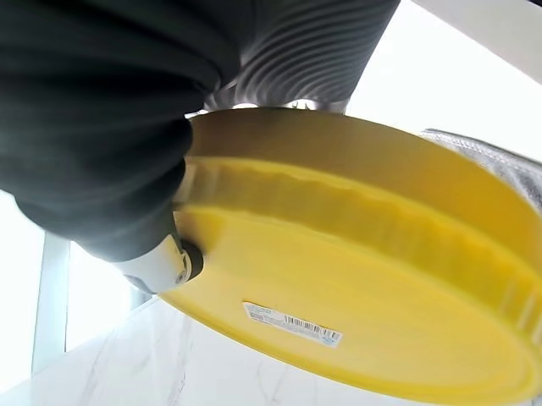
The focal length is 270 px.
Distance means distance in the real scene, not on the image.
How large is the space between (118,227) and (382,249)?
0.062 meters

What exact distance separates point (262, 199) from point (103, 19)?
0.046 m

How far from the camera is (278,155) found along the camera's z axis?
69 millimetres

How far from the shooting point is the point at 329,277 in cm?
10.4

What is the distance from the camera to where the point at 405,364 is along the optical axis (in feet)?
0.494

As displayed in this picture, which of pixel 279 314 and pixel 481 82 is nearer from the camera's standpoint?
pixel 279 314

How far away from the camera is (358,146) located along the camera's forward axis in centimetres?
7.0

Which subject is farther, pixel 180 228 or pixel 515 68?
pixel 515 68

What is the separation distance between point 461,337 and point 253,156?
10.8 centimetres

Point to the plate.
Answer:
(364, 288)

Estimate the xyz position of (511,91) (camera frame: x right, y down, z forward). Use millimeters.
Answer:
(203, -100, 210)

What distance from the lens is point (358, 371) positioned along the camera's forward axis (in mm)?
189

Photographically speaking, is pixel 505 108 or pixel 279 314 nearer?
pixel 279 314

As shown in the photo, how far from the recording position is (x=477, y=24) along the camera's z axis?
21.9 centimetres

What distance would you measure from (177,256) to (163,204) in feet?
0.099

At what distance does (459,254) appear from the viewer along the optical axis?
62mm

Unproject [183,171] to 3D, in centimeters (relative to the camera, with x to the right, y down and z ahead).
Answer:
(-1.9, -1.1, 6.8)

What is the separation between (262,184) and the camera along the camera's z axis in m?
0.070
